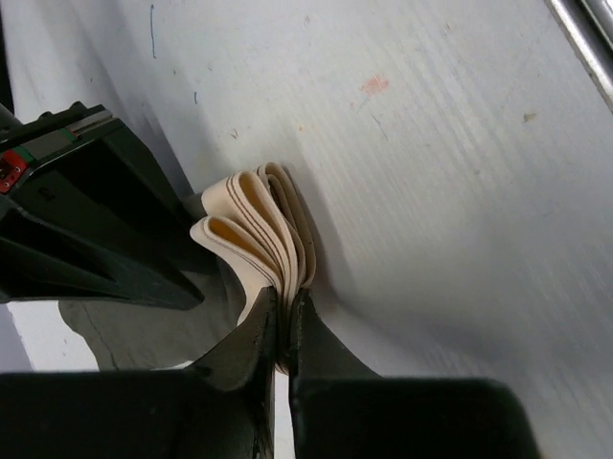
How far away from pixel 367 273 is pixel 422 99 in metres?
0.063

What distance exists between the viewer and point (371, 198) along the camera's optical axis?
5.14 inches

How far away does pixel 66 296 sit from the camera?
0.519 ft

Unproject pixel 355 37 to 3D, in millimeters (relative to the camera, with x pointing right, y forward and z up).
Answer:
(14, 120, 63)

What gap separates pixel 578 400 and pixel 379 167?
0.090 metres

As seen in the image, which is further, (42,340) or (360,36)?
(42,340)

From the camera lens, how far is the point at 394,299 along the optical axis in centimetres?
13.4

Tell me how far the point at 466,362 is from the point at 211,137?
0.468 ft

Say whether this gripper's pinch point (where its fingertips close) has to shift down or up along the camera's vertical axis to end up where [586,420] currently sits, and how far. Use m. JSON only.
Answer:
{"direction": "down", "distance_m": 0.029}

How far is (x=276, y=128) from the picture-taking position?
15.0 cm

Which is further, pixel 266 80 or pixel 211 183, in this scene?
pixel 211 183

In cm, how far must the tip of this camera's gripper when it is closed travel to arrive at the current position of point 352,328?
2.8

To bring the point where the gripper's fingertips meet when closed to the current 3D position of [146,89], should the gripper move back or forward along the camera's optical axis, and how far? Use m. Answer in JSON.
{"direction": "forward", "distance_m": 0.051}

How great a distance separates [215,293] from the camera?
0.590 ft

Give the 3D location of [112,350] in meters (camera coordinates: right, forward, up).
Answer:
(-0.146, 0.270, -0.086)

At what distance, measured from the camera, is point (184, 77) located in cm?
17.7

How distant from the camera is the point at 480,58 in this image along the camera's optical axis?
10.0 cm

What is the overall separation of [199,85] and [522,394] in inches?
6.93

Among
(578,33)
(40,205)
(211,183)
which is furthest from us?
(211,183)

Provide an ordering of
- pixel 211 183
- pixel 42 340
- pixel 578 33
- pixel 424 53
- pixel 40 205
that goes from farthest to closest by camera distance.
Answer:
pixel 42 340 > pixel 211 183 > pixel 40 205 > pixel 424 53 > pixel 578 33

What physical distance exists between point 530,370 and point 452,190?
59mm

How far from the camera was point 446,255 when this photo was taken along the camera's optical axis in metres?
0.118

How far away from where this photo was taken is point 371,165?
0.128m

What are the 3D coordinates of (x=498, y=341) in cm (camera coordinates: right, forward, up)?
(5.7, 11.4, -3.4)

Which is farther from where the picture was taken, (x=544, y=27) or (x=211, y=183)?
(x=211, y=183)

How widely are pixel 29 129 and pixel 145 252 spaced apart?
6.6 cm

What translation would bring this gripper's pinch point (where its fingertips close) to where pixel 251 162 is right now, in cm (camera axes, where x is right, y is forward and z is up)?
(-1.9, 1.4, 5.5)
